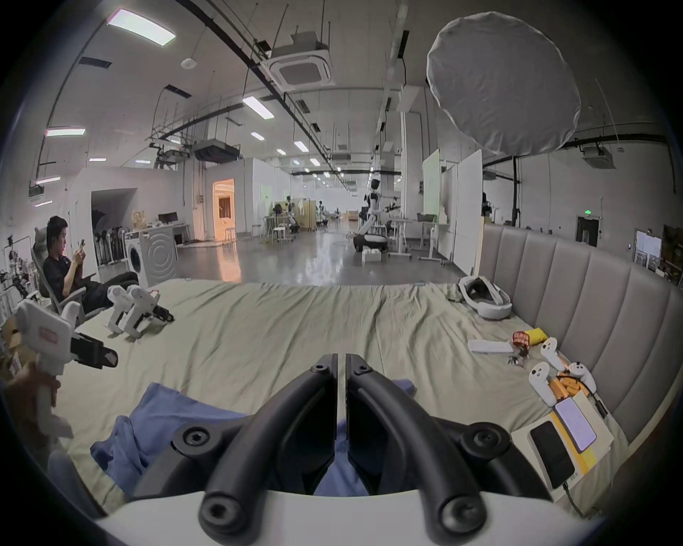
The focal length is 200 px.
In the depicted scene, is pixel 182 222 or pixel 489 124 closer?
pixel 489 124

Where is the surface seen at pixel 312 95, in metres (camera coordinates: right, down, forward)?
(-0.856, -5.335, 4.485)

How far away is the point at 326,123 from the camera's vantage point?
5.85 metres

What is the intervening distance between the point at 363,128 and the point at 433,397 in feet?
25.79

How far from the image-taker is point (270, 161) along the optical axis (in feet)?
21.99

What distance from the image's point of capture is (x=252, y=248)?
4824 mm

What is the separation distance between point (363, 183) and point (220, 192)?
524.5cm

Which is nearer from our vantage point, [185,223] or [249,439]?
[249,439]

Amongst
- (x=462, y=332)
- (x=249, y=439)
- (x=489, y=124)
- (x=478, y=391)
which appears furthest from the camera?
(x=489, y=124)

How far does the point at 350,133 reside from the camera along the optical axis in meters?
6.29

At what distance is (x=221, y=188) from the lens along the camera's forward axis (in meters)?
6.21

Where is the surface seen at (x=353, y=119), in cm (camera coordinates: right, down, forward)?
(39.6, -528.1, 562.8)

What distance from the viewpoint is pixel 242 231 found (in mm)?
6472

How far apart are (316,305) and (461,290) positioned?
24.75 inches

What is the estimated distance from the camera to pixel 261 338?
56.8 cm

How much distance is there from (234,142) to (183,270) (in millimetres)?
5161

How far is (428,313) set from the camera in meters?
0.71

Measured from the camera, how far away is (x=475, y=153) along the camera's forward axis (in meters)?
1.98

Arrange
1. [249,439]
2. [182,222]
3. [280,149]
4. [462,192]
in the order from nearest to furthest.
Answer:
[249,439]
[462,192]
[182,222]
[280,149]

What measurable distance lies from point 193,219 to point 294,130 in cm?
466.0

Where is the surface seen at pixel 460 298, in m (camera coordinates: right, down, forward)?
(0.535, 0.112, 0.808)

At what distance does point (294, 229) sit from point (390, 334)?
6508mm

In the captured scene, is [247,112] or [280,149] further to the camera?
[280,149]
